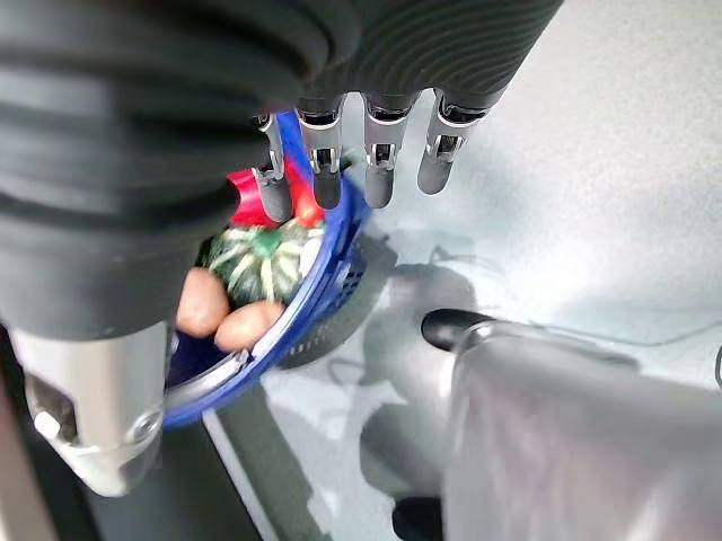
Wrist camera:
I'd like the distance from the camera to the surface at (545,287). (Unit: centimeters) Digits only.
56.5
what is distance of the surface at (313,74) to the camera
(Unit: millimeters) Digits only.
63
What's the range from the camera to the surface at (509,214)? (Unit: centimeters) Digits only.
57.6
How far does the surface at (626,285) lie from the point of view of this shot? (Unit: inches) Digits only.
21.3
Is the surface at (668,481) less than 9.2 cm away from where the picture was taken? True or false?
false
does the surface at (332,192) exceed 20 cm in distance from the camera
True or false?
false
